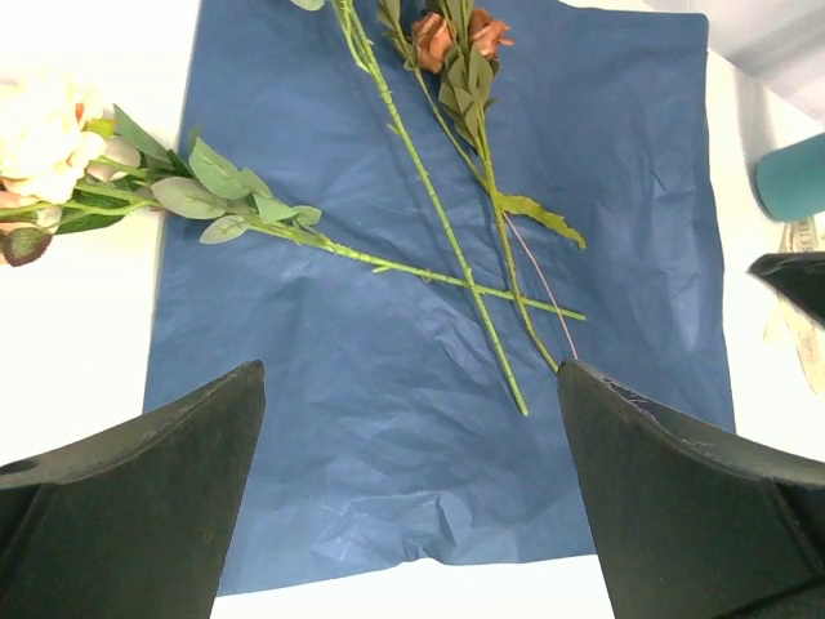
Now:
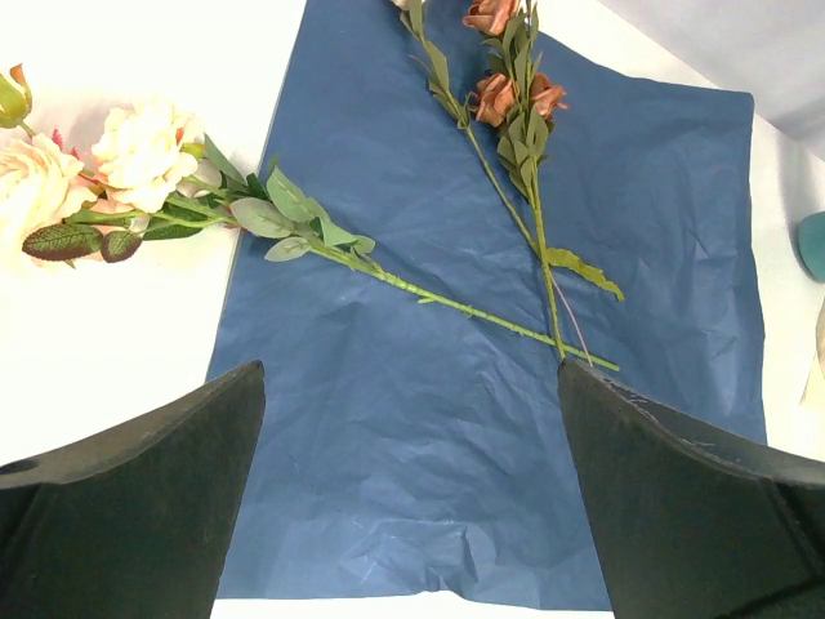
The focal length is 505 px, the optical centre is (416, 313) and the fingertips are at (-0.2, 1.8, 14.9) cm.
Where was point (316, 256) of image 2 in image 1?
[256, 233]
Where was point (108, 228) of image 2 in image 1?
[12, 226]
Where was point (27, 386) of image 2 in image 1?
out of view
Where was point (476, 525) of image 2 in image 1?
[449, 492]
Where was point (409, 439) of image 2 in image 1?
[372, 414]
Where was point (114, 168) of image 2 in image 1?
[4, 156]
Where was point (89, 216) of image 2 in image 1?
out of view
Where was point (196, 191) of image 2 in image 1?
[112, 173]
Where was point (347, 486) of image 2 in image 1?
[311, 471]
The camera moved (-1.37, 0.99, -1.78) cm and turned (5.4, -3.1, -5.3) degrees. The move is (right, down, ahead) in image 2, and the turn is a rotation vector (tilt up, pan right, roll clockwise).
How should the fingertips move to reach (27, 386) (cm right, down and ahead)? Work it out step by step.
Match in image 1: out of view, so can't triangulate
Depth ≈ 27.4 cm
Right of the camera ≈ -21.4 cm
Down from the camera ≈ 4.0 cm
Offset = (right, down, depth) - fingertips = (-21.4, 4.0, 27.4) - (-0.2, 1.8, 14.9) = (-21.2, 2.2, 12.5) cm
Is that point where the fingertips would close? no
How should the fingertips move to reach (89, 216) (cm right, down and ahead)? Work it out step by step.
Match in image 1: out of view, so can't triangulate
Depth ≈ 27.9 cm
Right of the camera ≈ -18.3 cm
Down from the camera ≈ -5.4 cm
Offset = (right, down, depth) - fingertips = (-18.3, -5.4, 27.9) - (-0.2, 1.8, 14.9) = (-18.1, -7.2, 13.0) cm
Is that point where the fingertips would close? no
